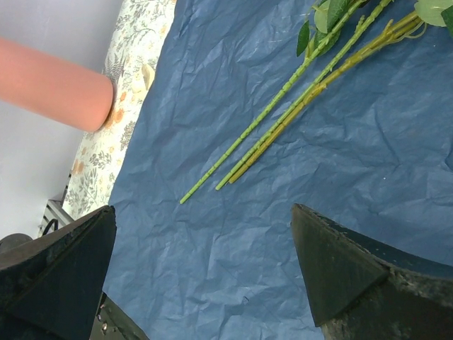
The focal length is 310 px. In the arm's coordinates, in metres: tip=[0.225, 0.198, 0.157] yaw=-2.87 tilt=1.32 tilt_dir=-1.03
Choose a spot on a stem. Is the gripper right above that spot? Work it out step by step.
Stem: pixel (337, 58)
Where the gripper would land: (335, 236)
Error right in the image ≈ 0.029 m
Error up in the image ≈ 0.149 m
Image right, in the arm's axes = (cos(yaw), sin(yaw)) = (cos(-2.87), sin(-2.87)) = (-0.963, -0.268)
Image up, in the arm's axes = (-sin(yaw), cos(yaw)) = (0.268, -0.963)
Move = error right × image right + error up × image up = 0.029 × (-0.963, -0.268) + 0.149 × (0.268, -0.963) = (0.012, -0.151) m
Target = tip + move = (0.225, 0.198) + (0.012, -0.151) = (0.237, 0.047) m
Distance to move = √(0.012² + (-0.151)²) = 0.151 m
Lined up (within 0.02 m)? 0.151 ≥ 0.02, so no
